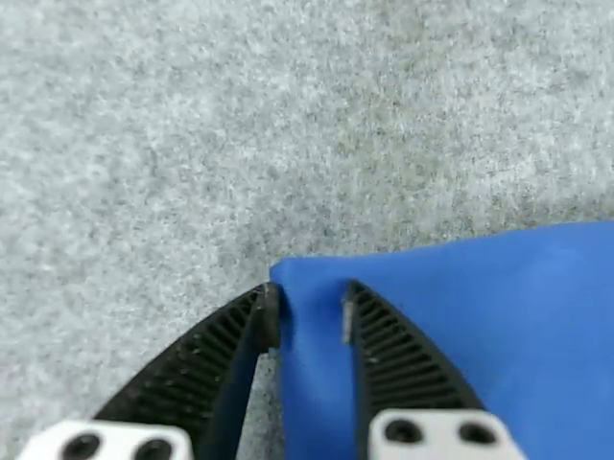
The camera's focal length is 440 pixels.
Operator: Give me the range from the camera to the spot at 319,64. Use centimetres. Say it as you would aloud.
Robot: Fifteen centimetres.
Operator: Which is nearer to us in this shot, the spot at 192,389 or the spot at 331,101?
Robot: The spot at 192,389.
Operator: what is distance of the spot at 300,191 to the camera
Use centimetres. Say it as you would aloud.
Robot: Fourteen centimetres.
